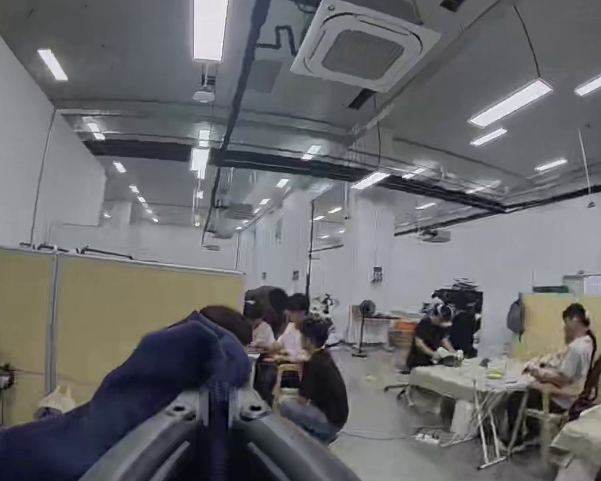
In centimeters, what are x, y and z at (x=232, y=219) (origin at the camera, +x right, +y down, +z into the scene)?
(-144.2, -46.6, 718.3)

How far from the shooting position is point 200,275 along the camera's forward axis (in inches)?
64.31

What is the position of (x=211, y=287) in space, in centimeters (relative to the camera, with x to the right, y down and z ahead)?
(-43.9, 23.6, 163.5)

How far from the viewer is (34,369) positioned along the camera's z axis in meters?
1.30

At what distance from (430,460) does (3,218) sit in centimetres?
429.5

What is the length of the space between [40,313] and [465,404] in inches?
142.02

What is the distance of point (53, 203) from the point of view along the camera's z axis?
10.819 feet

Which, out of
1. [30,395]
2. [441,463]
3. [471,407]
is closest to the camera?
[30,395]

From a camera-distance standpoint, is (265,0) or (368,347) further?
(368,347)

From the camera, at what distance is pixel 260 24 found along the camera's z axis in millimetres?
2776

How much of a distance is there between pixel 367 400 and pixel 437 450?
1495mm

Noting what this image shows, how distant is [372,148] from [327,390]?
6347 millimetres

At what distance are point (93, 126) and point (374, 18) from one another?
240.05 inches

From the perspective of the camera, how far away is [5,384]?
114.2 centimetres

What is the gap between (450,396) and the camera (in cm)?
314.1

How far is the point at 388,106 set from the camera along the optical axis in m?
5.46

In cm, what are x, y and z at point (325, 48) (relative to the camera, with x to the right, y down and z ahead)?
(29.7, -164.9, 268.0)

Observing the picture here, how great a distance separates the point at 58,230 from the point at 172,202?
140.60 inches

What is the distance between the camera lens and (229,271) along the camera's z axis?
1659 millimetres

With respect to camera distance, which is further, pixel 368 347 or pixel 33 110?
pixel 368 347

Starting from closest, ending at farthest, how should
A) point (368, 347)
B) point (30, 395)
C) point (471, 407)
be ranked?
1. point (30, 395)
2. point (471, 407)
3. point (368, 347)

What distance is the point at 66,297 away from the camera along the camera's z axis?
1.43m

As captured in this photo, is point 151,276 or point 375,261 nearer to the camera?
point 151,276
